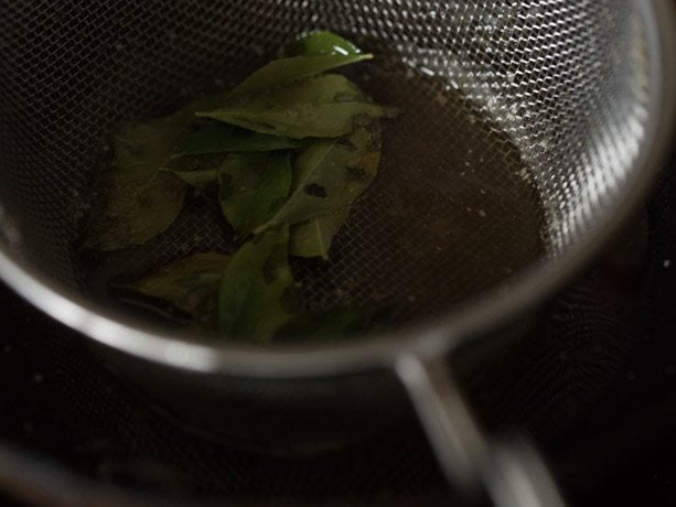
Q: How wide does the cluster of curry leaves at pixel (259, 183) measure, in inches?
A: 2.2 inches
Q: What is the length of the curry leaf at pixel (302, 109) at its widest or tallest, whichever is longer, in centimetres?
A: 3.7 centimetres
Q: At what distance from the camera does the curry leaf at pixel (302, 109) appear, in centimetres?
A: 28.4 centimetres
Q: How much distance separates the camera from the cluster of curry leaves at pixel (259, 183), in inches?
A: 10.8 inches
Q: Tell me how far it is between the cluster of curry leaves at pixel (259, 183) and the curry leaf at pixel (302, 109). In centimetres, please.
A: 1.9 centimetres
